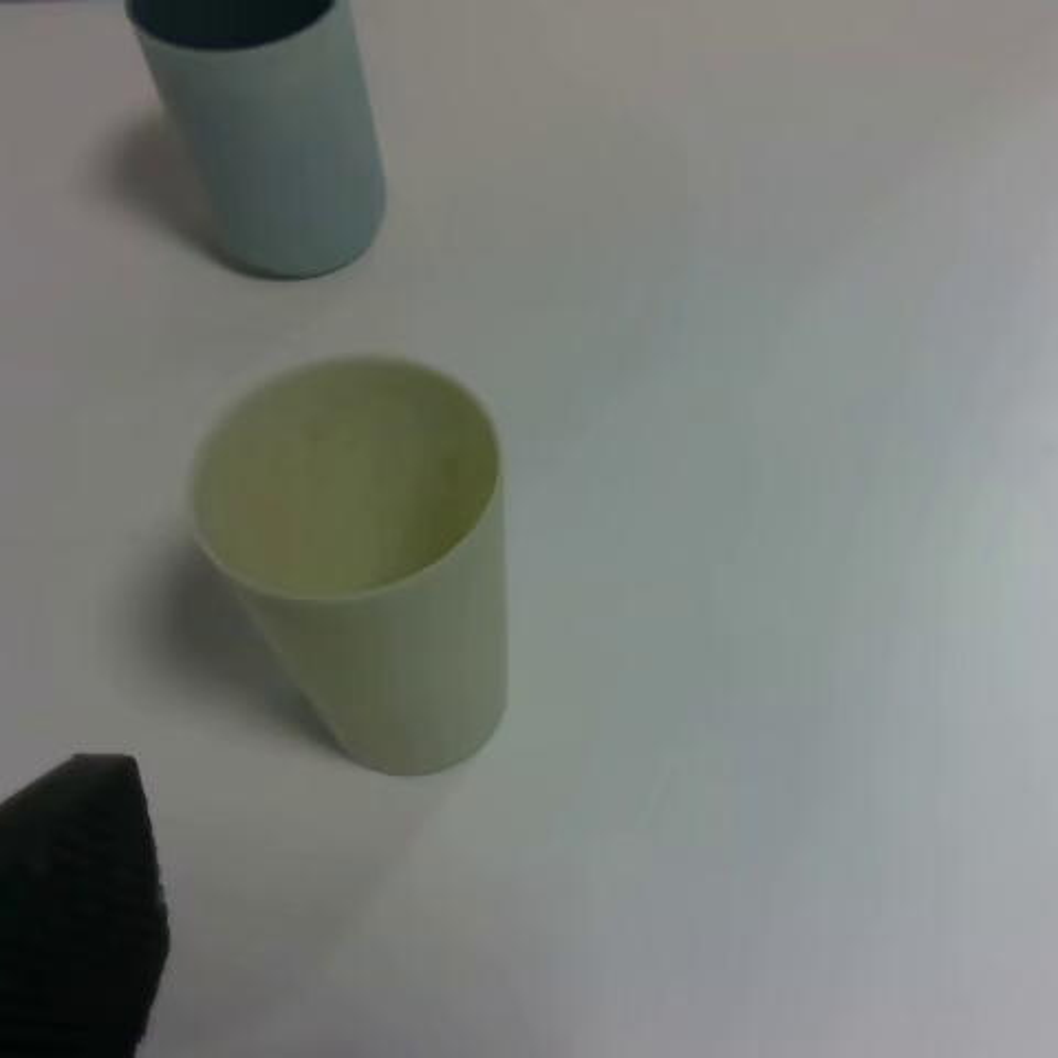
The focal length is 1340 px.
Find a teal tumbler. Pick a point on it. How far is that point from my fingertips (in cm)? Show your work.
Where the fingertips would meet: pixel (720, 865), depth ≈ 12.0 cm
Teal tumbler: pixel (265, 131), depth ≈ 44.8 cm
Forward = object depth - fingertip depth = 44.8 - 12.0 = 32.8 cm
Right of the fingertips ≈ -14.4 cm
Down from the fingertips ≈ -16.2 cm
Straight-line distance = sqrt(forward^2 + right^2 + down^2) = sqrt(32.8^2 + (-14.4)^2 + (-16.2)^2) = 39.3 cm
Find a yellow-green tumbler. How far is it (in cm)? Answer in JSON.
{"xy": [371, 563], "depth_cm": 38.8}
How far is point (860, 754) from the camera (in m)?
0.412
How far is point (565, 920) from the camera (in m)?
0.377
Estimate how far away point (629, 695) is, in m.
0.420
